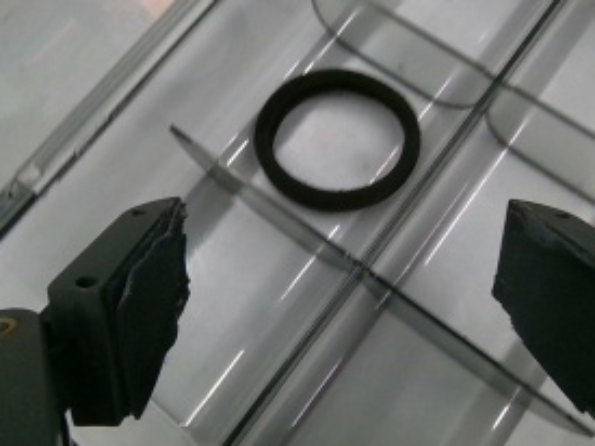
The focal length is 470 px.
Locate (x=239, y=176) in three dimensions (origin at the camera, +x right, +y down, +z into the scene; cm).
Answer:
(-1.7, -1.3, 13.8)

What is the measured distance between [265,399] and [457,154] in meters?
0.088

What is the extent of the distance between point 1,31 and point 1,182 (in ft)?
0.180

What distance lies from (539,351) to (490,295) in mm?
45

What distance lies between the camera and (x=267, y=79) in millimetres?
147

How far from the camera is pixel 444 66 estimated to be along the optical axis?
0.145 metres

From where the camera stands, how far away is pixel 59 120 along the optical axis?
14.9cm

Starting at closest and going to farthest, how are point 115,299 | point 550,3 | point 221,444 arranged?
point 115,299
point 221,444
point 550,3

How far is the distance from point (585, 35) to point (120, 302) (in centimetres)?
15.7

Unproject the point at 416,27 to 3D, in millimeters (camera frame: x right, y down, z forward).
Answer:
(38, -62, 149)

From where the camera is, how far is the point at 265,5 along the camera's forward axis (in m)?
0.155

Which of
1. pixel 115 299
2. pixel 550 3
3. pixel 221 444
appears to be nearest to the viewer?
pixel 115 299

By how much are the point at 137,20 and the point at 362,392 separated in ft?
0.448

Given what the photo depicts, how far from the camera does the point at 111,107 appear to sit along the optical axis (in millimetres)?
149

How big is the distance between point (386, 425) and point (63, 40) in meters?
0.156

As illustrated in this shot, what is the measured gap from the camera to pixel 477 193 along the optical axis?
13.4 cm

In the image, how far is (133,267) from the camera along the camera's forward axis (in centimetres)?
7.2

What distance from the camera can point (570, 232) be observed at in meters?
0.078

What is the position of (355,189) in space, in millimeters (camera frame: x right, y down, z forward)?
(16, -9, 129)

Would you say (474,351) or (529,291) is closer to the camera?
(529,291)

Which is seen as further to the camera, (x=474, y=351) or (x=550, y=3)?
(x=550, y=3)

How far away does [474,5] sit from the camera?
0.150 metres

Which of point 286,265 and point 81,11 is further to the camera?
point 81,11
